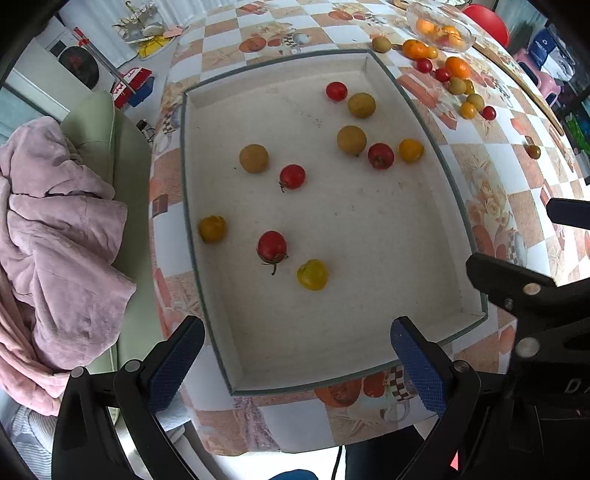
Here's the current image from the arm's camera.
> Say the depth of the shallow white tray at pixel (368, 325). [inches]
Roughly 6.6 inches from the viewpoint.
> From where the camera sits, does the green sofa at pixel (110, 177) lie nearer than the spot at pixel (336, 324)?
no
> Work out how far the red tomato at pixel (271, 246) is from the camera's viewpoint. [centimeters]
The depth is 16.1 centimeters.
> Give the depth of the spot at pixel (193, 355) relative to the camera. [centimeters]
Close to 9.1 centimeters.
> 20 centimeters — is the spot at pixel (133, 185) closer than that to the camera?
no
